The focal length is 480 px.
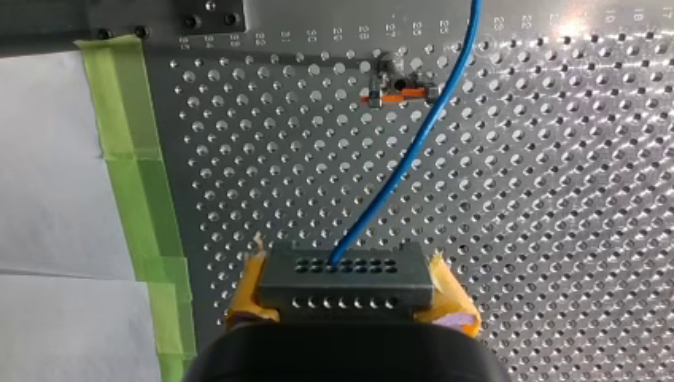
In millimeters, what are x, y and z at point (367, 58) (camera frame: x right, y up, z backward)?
(22, 113, -369)

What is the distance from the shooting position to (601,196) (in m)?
0.400

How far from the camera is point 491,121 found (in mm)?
382

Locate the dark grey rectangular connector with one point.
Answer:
(345, 276)

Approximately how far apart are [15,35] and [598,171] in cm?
48.4

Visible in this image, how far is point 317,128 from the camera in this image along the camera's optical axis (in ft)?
1.282

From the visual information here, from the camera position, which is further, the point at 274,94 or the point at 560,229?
the point at 560,229

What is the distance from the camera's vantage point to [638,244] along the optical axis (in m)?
0.413

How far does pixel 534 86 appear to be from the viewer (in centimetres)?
37.1

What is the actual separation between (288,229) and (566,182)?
0.785 feet

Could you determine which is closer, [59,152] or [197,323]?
[59,152]

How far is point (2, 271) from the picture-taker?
462 mm

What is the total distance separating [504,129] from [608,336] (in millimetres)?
226

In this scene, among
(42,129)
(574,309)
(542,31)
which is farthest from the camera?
(574,309)

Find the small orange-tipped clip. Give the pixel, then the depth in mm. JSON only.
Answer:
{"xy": [395, 96], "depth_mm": 222}

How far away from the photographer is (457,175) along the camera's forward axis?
0.400 m

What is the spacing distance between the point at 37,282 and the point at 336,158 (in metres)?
0.317

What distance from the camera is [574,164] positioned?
0.391 meters

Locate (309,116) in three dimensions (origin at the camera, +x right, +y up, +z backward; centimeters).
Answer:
(-2.4, 7.1, -38.8)
